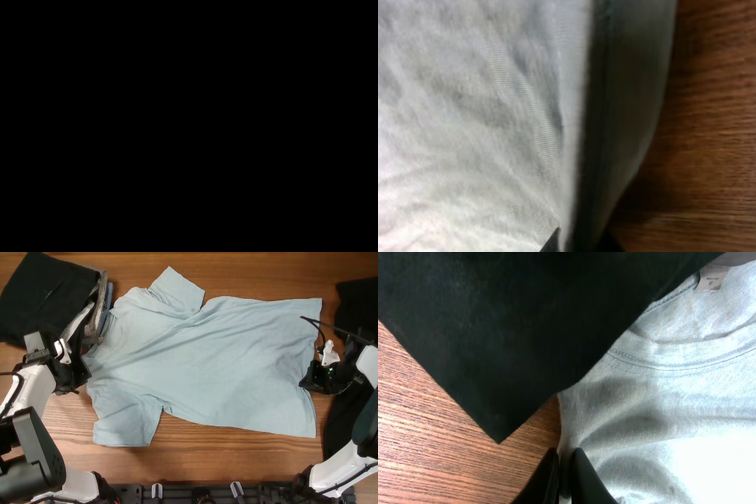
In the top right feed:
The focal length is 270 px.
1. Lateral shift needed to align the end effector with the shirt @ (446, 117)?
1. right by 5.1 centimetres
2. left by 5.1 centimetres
2.
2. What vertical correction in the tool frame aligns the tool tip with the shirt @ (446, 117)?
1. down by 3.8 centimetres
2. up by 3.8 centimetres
2.
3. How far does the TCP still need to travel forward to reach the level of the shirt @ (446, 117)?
2.2 centimetres
